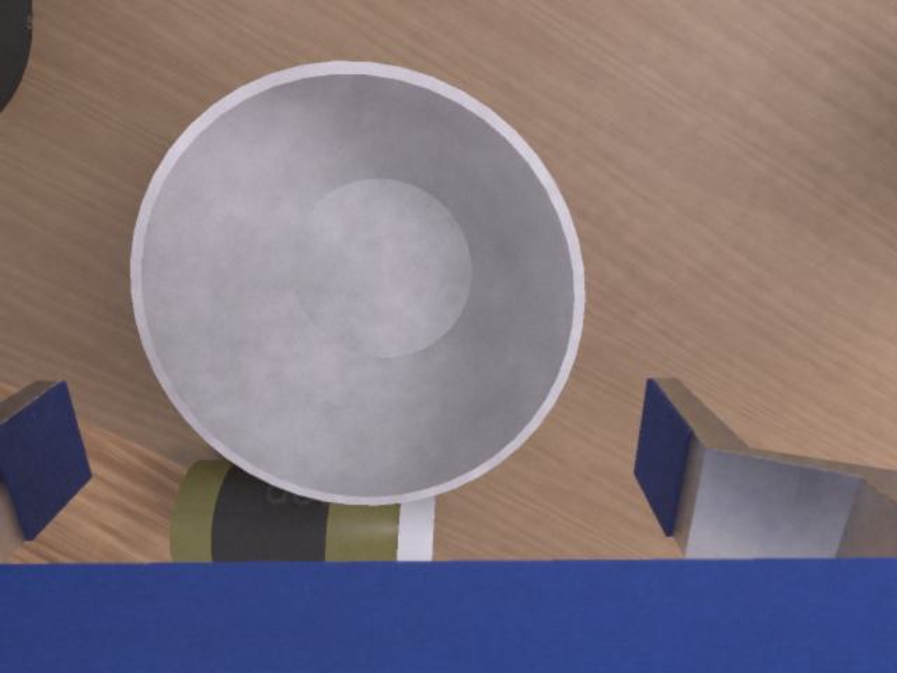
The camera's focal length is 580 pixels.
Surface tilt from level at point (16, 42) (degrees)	85
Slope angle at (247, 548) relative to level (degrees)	4
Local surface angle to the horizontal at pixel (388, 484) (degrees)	83
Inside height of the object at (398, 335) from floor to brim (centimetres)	5
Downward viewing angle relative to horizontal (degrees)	73
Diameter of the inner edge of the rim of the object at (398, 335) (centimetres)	12
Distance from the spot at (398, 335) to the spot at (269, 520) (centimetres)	8
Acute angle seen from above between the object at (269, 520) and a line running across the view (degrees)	3
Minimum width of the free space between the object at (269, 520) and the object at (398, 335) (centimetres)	2
